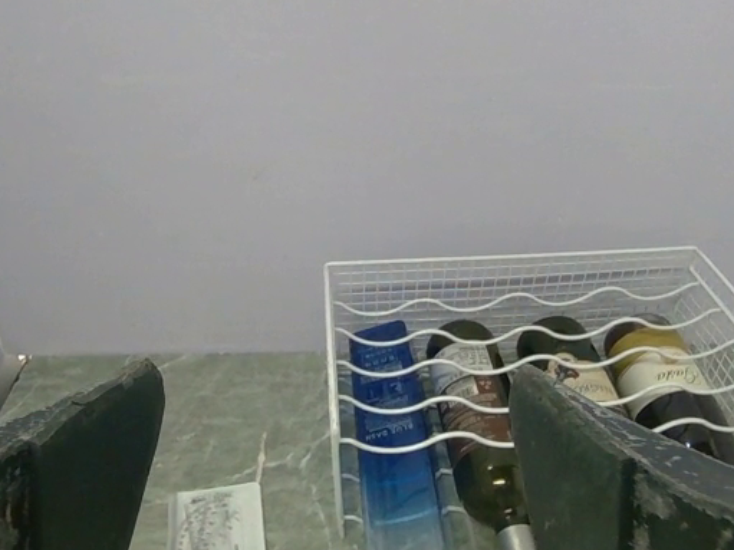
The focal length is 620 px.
how far apart pixel (x=177, y=434) and pixel (x=266, y=293)
Options: 7.1 cm | 17.1 cm | 11.1 cm
Answer: 17.1 cm
how far apart pixel (x=536, y=451) and pixel (x=387, y=56)
Options: 22.2 cm | 5.0 cm | 46.7 cm | 10.5 cm
Answer: 46.7 cm
how far apart pixel (x=395, y=463) and pixel (x=585, y=443)
Options: 70.7 cm | 41.5 cm
Answer: 41.5 cm
Distance of pixel (x=395, y=463) from the lens?
Options: 49.6 cm | 22.6 cm | 239.1 cm | 108.9 cm
Answer: 49.6 cm
How far does the camera sit from pixel (x=48, y=320)?
Options: 68.5 cm | 15.1 cm | 25.0 cm | 41.4 cm
Answer: 68.5 cm
